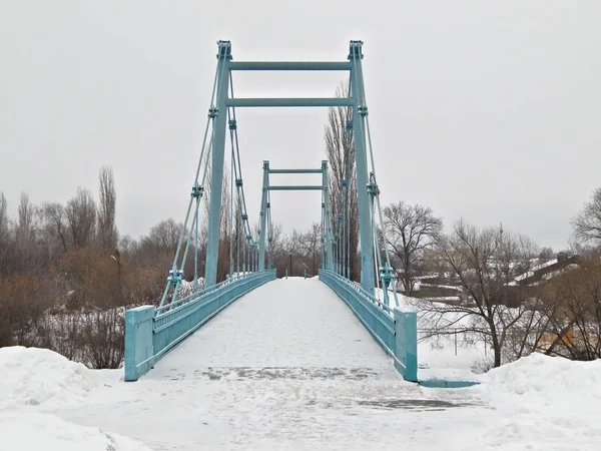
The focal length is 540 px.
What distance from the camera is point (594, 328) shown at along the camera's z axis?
2228 cm

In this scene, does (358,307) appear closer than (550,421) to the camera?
No

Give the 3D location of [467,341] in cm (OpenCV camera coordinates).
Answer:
(859, 596, 2802)

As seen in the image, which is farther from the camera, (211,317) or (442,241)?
(442,241)

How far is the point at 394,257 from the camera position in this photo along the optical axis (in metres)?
66.2

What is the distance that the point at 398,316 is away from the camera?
7.78 metres

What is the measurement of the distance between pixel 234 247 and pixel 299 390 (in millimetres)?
29523

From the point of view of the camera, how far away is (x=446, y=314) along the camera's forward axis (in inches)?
1209

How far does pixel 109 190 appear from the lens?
48.3 metres

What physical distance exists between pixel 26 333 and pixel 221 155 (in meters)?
12.6

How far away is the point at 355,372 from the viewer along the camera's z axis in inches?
297

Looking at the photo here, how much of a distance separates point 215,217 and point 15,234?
43125 millimetres

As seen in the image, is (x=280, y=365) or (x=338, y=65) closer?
(x=280, y=365)

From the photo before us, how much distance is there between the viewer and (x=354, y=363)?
26.7 ft

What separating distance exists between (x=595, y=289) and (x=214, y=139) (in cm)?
1660

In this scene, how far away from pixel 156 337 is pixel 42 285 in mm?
19651

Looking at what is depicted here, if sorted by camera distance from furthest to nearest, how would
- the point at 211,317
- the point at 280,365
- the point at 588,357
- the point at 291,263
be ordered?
the point at 291,263
the point at 588,357
the point at 211,317
the point at 280,365

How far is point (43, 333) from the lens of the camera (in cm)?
2189

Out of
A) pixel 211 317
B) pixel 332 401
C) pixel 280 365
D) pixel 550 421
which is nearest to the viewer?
pixel 550 421

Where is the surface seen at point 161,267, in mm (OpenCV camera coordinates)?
(-8621, 2583, 33812)

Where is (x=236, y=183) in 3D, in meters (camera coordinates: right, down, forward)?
(-2.88, -1.88, 24.64)

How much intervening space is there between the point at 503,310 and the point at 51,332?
2074 cm

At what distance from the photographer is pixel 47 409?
18.1 ft
